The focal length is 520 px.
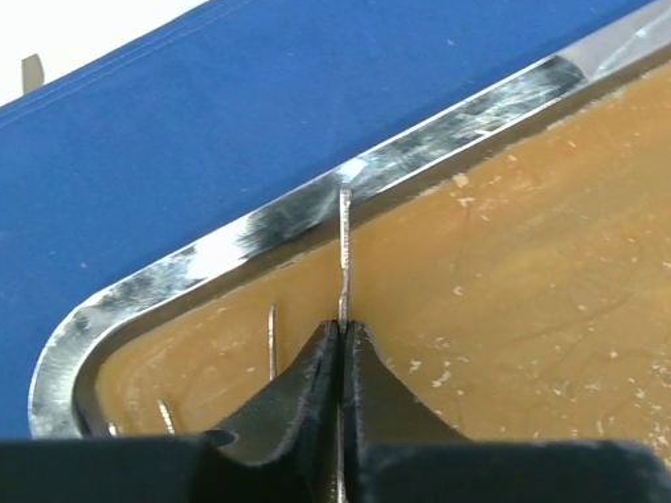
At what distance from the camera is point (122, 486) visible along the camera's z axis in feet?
0.108

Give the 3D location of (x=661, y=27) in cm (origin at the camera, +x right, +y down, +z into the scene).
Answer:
(9.2, -6.3, 13.7)

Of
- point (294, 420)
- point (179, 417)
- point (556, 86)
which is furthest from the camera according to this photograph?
point (179, 417)

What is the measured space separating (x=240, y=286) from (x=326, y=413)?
7.5cm

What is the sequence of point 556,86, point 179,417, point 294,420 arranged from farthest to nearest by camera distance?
point 179,417 > point 556,86 > point 294,420

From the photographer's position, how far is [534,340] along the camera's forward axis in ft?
0.492

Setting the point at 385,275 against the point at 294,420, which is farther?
the point at 385,275

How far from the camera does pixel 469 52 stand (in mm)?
150

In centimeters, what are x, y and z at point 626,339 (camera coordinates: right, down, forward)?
(8.7, 2.6, 14.7)

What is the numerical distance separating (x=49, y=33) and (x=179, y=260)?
0.087m

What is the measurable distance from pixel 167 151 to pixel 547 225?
0.381ft

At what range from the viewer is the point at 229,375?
0.517 feet

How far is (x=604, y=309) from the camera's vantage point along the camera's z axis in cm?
14.8

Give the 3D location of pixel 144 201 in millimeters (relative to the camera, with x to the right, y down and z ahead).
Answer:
(-58, -15, 160)

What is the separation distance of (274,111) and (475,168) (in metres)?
0.062

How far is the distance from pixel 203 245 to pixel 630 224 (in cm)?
12.5

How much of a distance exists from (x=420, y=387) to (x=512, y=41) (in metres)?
0.107

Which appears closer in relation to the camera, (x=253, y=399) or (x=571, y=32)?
(x=253, y=399)

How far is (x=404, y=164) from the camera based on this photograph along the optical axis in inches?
5.62

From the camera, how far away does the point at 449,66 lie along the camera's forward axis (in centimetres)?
15.1

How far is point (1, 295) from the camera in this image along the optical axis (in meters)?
0.165

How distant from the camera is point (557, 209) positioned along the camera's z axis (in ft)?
0.485

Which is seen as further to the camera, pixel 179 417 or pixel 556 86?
pixel 179 417
